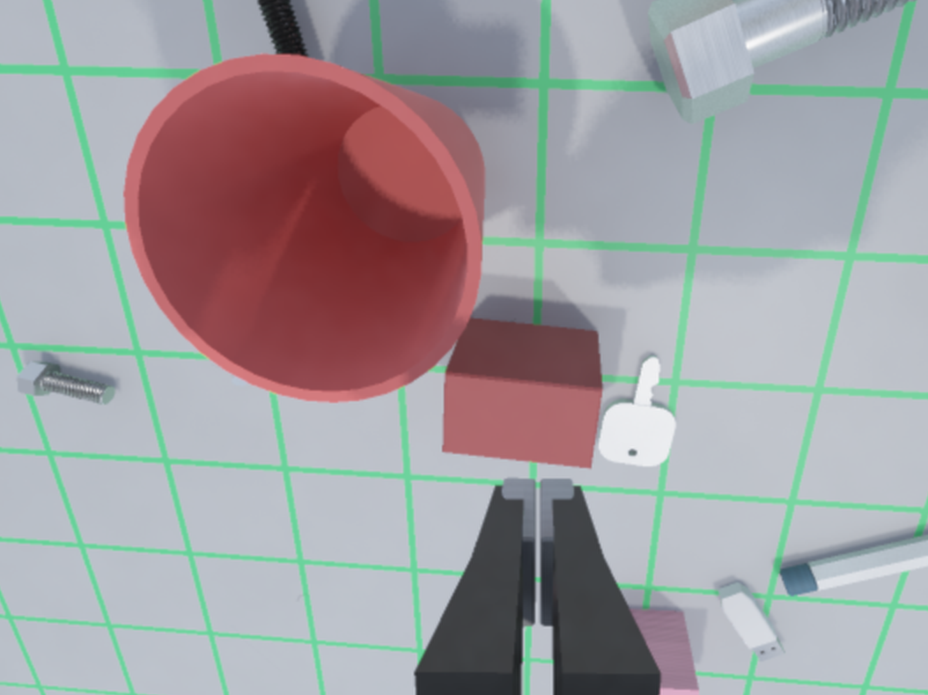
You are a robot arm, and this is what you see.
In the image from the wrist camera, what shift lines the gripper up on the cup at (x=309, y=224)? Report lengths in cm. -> Left: 7 cm, then up: 5 cm.
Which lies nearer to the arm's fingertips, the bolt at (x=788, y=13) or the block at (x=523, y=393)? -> The block.
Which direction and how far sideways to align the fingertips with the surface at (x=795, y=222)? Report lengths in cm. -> Right: 9 cm.
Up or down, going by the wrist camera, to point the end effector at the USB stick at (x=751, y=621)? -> Down.
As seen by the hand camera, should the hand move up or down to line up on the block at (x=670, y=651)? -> Down.
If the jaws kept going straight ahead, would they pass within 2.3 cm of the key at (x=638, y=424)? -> No.
